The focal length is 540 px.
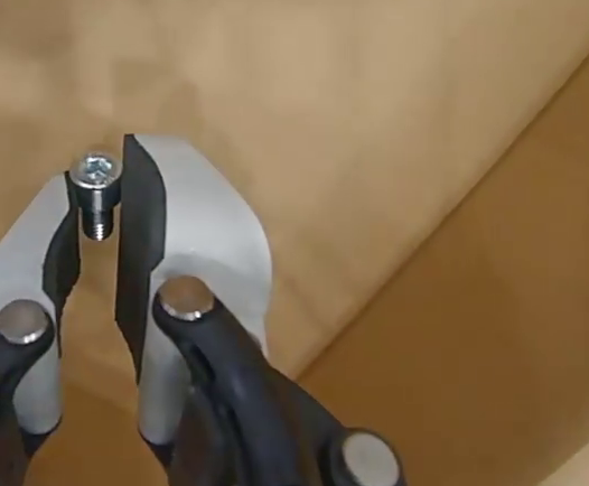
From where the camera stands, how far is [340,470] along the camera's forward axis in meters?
0.078

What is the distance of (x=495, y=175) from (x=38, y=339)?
0.129m

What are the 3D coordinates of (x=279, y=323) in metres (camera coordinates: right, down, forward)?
(-0.006, 0.026, 0.176)

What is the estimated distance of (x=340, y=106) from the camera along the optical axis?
0.148m

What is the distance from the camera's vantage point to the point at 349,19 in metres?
0.137

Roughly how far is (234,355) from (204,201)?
29 mm

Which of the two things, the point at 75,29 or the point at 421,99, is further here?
the point at 421,99

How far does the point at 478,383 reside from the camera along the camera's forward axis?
145mm

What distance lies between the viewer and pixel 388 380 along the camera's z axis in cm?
16.3

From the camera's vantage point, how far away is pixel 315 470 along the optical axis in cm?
7.5

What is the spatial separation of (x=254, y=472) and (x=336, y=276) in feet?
0.338

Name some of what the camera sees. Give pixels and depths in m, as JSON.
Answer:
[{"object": "small silver bolt", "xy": [95, 190], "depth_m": 0.110}]

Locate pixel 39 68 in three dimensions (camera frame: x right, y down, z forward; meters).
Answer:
(-0.062, -0.041, 0.121)

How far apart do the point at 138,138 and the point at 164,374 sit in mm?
48

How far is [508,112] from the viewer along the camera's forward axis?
0.161 metres

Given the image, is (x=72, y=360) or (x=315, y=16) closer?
(x=315, y=16)

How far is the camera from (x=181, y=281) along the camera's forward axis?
91mm

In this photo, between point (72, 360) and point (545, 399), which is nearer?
point (545, 399)
